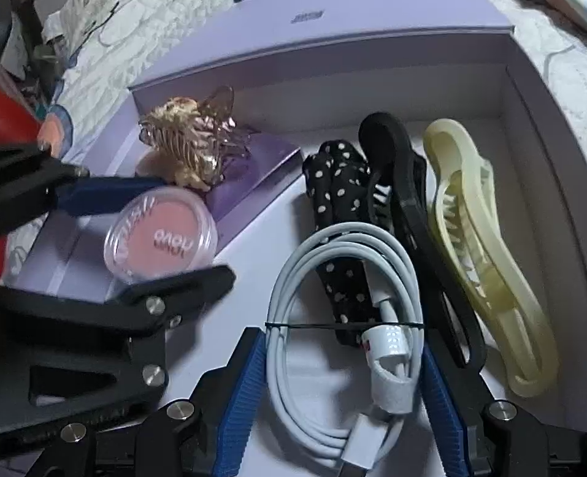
So how far away from us is point <386, 91> in this picture, in cm? -> 18
Where along the depth axis is point <362, 419>, counting from the camera, in cm? -> 10
Depth to point <335, 91>, please. Measure in cm. -> 19
Is point <227, 167> more in the foreground than point <138, 333>? -> no
what depth is point <91, 318> at
Measure in cm. -> 10
